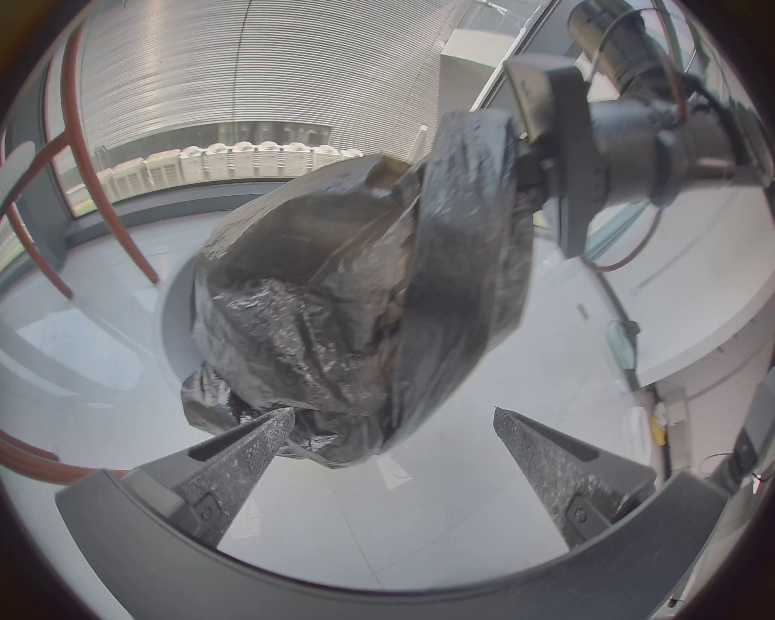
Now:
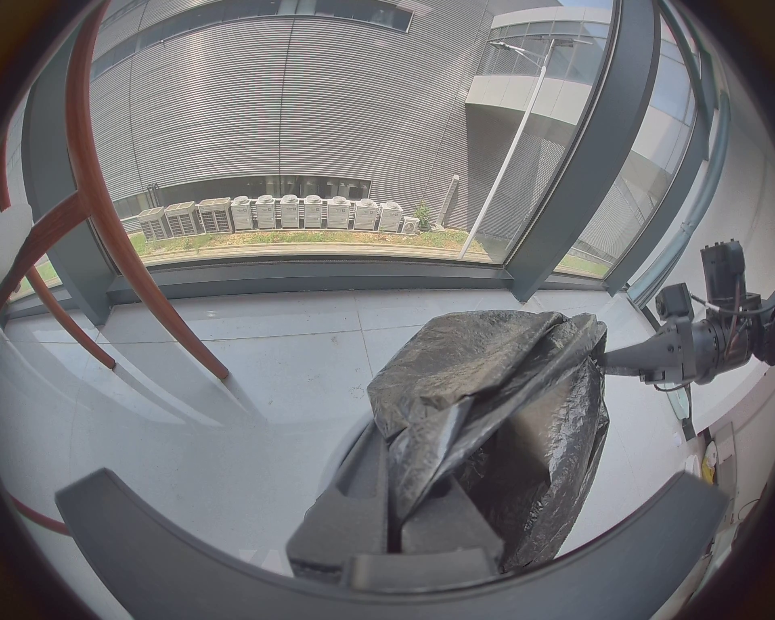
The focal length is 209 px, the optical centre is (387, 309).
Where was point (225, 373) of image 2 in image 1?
[157, 278]
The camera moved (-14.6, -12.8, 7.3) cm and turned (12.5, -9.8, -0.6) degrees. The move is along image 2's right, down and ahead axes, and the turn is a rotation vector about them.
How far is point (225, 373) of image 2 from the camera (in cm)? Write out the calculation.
Match in image 1: (157, 278)
Lens distortion: too large to triangulate
Depth by eye ≈ 34.4 cm
